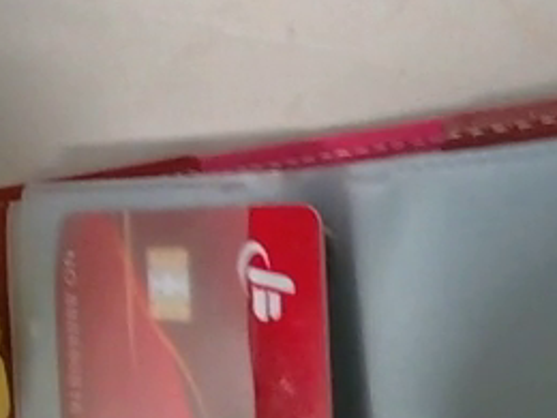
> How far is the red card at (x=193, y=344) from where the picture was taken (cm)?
~12.4 centimeters
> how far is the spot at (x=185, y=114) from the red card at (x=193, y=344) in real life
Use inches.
~1.5 inches
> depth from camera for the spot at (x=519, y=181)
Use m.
~0.108 meters
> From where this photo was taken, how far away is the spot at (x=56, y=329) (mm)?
~144 millimeters
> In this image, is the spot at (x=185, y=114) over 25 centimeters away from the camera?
no
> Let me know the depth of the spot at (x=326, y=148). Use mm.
~123 millimeters
